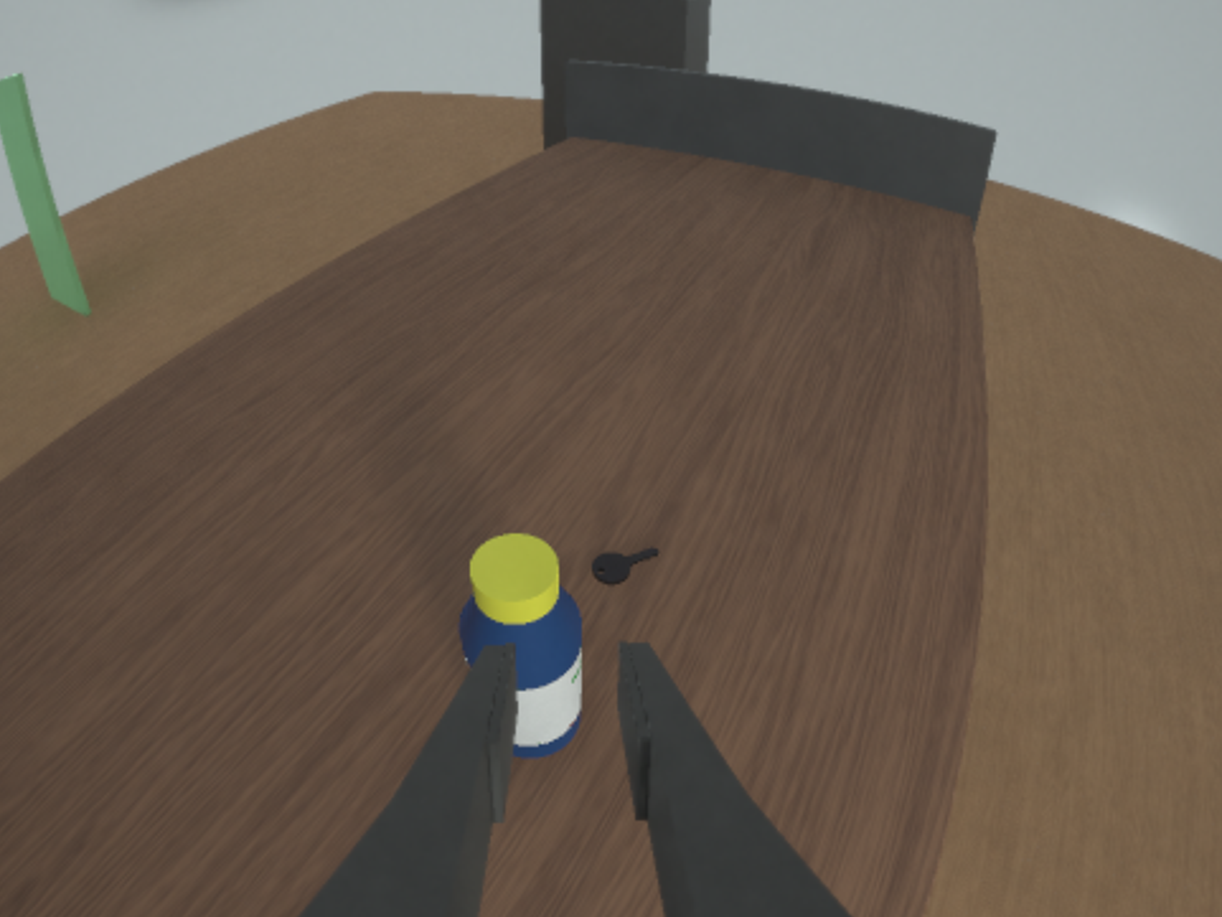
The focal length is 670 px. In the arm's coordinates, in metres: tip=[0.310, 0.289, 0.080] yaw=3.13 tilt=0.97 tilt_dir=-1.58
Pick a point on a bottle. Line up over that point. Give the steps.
Bottle: pixel (539, 636)
Going straight down, the gripper lands at: (571, 871)
Gap right in the image ≈ -0.009 m
Gap up in the image ≈ 0.062 m
Image right, in the arm's axes = (cos(yaw), sin(yaw)) = (cos(3.13), sin(3.13)) = (-1.000, 0.012)
Image up, in the arm's axes = (-sin(yaw), cos(yaw)) = (-0.012, -1.000)
Move = gap right × image right + gap up × image up = -0.009 × (-1.000, 0.012) + 0.062 × (-0.012, -1.000) = (0.008, -0.062) m
Goal = tip + move = (0.310, 0.289) + (0.008, -0.062) = (0.318, 0.227) m
Distance to move = √(0.008² + (-0.062)²) = 0.063 m
Lined up before moving (within 0.02 m)? 0.063 ≥ 0.02, so no
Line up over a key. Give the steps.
Key: pixel (618, 565)
Going straight down, the gripper lands at: (571, 871)
Gap right in the image ≈ 0.029 m
Gap up in the image ≈ 0.165 m
Image right, in the arm's axes = (cos(yaw), sin(yaw)) = (cos(3.13), sin(3.13)) = (-1.000, 0.012)
Image up, in the arm's axes = (-sin(yaw), cos(yaw)) = (-0.012, -1.000)
Move = gap right × image right + gap up × image up = 0.029 × (-1.000, 0.012) + 0.165 × (-0.012, -1.000) = (-0.031, -0.165) m
Goal = tip + move = (0.310, 0.289) + (-0.031, -0.165) = (0.279, 0.124) m
Distance to move = √((-0.031)² + (-0.165)²) = 0.168 m
Lined up before moving (within 0.02 m)? 0.168 ≥ 0.02, so no
